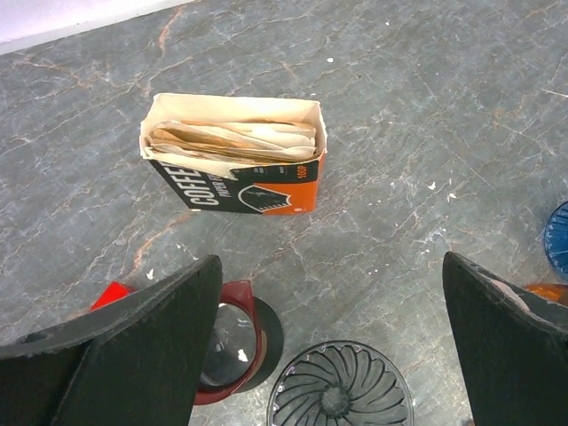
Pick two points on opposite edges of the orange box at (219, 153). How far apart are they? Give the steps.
Actual span ≈ 13.6 cm
Opposite edges: (140, 150), (324, 158)
Span in pixels = √((324 − 140)² + (158 − 150)²) = 184 px
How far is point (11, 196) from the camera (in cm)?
39.8
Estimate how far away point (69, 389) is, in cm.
6.4
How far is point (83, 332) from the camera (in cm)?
7.8
